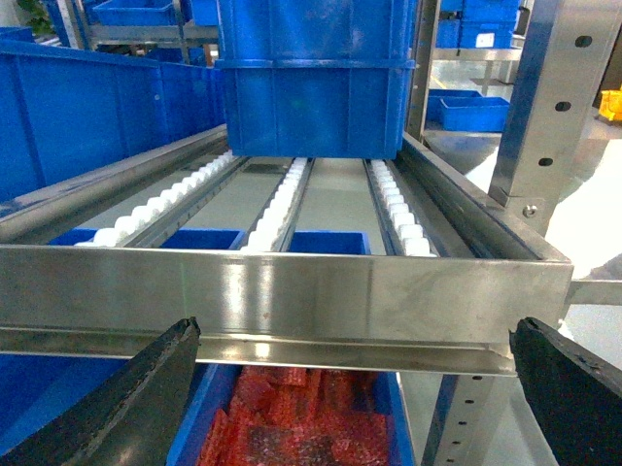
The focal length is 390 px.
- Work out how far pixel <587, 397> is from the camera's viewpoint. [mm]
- 77 mm
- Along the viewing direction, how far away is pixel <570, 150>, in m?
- 0.335 m
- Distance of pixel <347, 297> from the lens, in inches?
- 10.8 in
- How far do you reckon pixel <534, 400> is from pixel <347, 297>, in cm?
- 18.7 cm
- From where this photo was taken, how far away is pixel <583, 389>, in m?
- 0.079 m
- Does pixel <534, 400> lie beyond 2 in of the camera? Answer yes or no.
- yes
